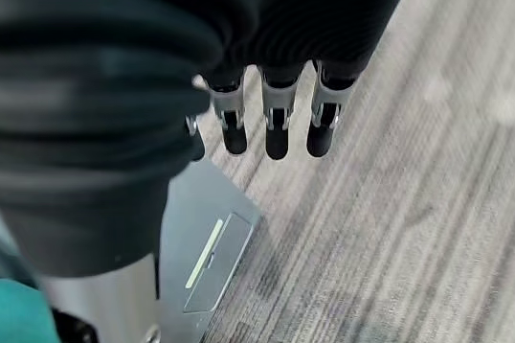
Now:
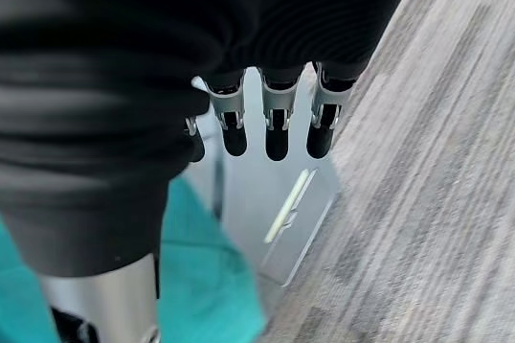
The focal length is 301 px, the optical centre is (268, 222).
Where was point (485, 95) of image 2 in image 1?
[381, 129]
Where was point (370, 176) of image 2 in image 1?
[287, 201]
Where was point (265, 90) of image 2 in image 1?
on the gripper
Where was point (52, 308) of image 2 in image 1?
on the gripper
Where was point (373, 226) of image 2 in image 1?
[290, 248]
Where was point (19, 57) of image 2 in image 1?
on the gripper
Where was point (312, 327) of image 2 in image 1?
[238, 340]
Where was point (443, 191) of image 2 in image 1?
[344, 216]
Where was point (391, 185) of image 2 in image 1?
[303, 210]
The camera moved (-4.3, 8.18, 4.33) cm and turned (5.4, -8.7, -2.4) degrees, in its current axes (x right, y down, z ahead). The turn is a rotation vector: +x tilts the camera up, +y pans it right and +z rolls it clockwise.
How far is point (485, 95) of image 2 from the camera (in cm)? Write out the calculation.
Same point in image 1: (381, 129)
Lens distortion: small
Corrected for the turn = (381, 129) rotated by (-5.4, 8.7, 2.4) degrees = (437, 160)
Disparity in y = 160 − 95 = 65 px
Pixels from centre = 160 − 222 = -62 px
Depth = (focal length × move down − pixels from centre × move ahead) ÷ disparity = (301 × 8.18 − (-62) × 4.33) ÷ 65 = (2462.18 − (-268.46)) ÷ 65 = 2730.64 ÷ 65 = 42.0 cm
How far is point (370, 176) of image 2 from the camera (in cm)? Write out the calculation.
Same point in image 1: (287, 201)
Lens distortion: small
Corrected for the turn = (287, 201) rotated by (-5.4, 8.7, 2.4) degrees = (334, 231)
Disparity in y = 231 − 176 = 55 px
Pixels from centre = 231 − 222 = 9 px
Depth = (focal length × move down − pixels from centre × move ahead) ÷ disparity = (301 × 8.18 − 9 × 4.33) ÷ 55 = (2462.18 − 38.97) ÷ 55 = 2423.21 ÷ 55 = 44.1 cm
